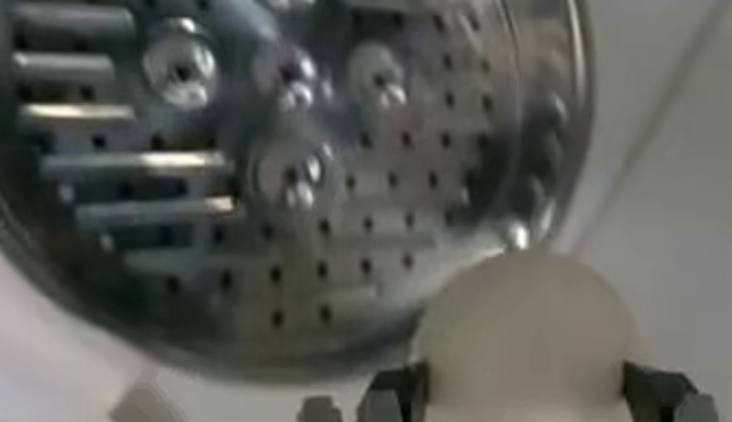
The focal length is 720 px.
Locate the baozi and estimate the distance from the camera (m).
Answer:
(522,332), 0.227 m

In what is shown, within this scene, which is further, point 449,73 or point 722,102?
point 722,102

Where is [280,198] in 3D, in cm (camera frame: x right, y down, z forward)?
(-4.3, -0.6, 38.9)

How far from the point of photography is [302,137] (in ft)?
1.29

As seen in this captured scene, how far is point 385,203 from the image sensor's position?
1.326 feet

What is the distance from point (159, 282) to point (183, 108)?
85mm

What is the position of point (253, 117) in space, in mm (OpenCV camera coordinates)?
(-55, -48, 384)

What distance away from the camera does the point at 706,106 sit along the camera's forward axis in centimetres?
64.4

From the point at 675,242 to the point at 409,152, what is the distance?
308 millimetres

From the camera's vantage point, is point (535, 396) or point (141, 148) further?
point (141, 148)

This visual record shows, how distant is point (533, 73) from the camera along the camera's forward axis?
0.41 metres

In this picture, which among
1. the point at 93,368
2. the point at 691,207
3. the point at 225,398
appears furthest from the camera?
the point at 691,207

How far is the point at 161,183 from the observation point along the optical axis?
372 mm

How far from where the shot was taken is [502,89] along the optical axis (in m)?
0.43

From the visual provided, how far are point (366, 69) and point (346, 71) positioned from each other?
0.01 meters

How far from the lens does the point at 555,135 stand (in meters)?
0.38

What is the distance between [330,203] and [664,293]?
0.34m

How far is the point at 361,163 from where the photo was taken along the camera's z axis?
0.40m
